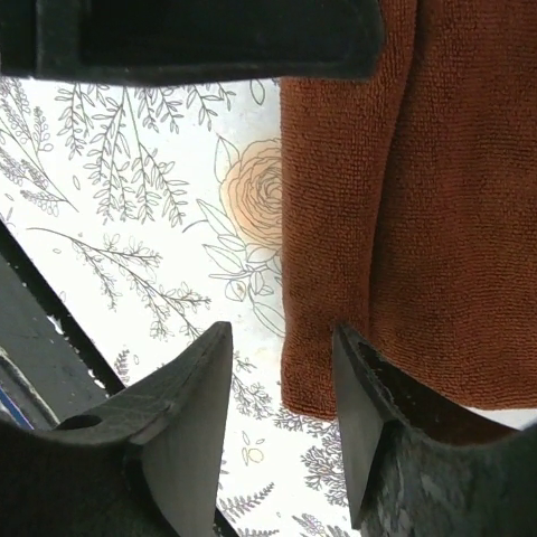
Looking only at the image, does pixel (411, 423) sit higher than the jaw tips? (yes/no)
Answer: No.
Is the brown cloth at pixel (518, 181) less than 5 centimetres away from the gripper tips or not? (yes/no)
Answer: No.
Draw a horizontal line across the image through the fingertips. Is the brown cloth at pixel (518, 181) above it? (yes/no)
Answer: Yes.
